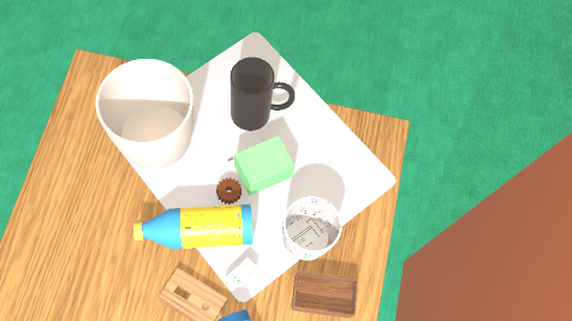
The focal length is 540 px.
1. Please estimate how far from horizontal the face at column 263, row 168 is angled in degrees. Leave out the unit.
0
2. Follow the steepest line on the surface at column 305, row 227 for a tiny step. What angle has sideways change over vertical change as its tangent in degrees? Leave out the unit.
90
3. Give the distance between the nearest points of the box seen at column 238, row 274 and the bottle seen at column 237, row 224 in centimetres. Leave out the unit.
1.8
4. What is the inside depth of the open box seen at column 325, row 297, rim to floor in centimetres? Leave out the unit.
2.6
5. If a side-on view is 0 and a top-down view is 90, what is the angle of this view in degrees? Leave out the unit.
65
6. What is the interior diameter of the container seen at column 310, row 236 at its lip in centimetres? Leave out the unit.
7.9
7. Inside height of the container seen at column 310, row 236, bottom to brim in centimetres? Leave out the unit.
6.9
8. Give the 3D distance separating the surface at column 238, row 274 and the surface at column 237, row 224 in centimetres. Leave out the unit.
7.8
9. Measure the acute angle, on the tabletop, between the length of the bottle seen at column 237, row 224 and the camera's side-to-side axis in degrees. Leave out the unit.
5
